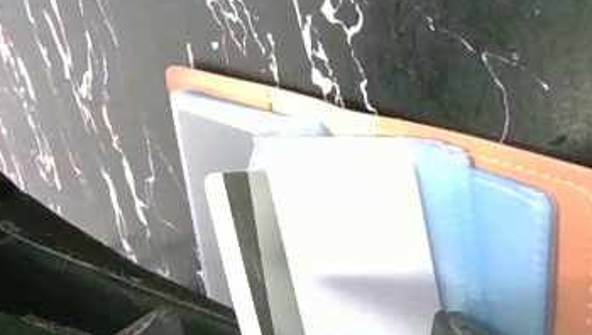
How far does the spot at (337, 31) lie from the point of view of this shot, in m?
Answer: About 0.16 m.
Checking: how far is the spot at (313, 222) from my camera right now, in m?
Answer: About 0.16 m.
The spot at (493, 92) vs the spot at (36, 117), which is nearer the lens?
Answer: The spot at (493, 92).
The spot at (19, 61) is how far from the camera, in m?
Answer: About 0.42 m.
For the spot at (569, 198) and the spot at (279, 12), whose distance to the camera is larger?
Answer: The spot at (279, 12).
